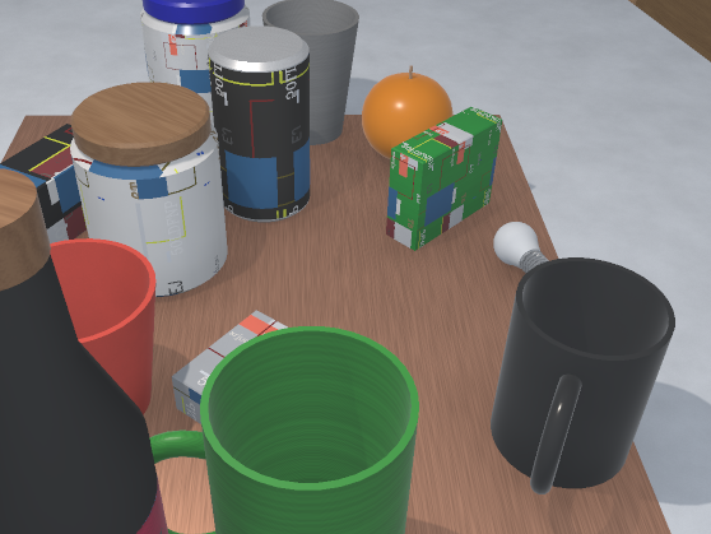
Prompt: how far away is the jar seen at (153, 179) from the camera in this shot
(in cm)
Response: About 46.5 cm

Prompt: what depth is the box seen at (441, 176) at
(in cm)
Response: About 55.0 cm

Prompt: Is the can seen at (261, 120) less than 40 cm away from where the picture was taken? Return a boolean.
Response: False

